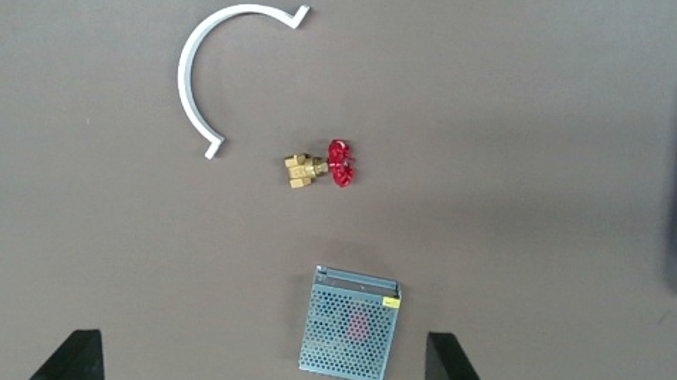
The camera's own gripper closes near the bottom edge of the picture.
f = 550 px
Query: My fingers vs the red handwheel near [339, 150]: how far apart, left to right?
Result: 54 millimeters right.
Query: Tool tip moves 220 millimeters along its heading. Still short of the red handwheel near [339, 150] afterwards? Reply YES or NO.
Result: YES.
